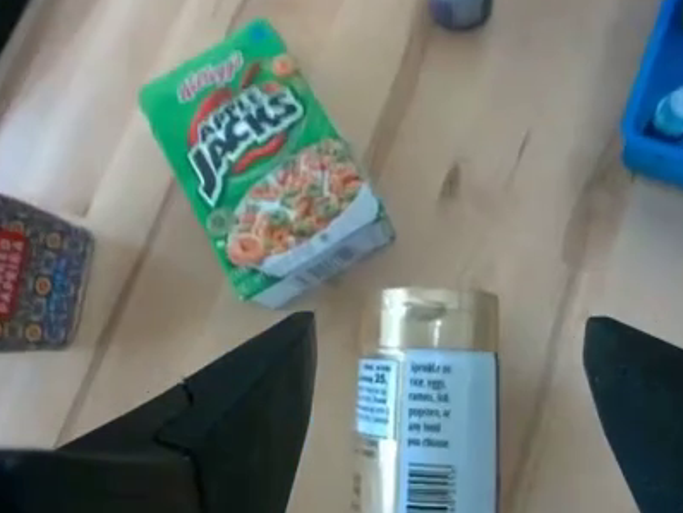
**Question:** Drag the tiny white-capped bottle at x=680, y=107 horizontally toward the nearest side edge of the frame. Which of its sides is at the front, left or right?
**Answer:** right

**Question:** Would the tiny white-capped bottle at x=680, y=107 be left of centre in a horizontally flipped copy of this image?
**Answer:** yes

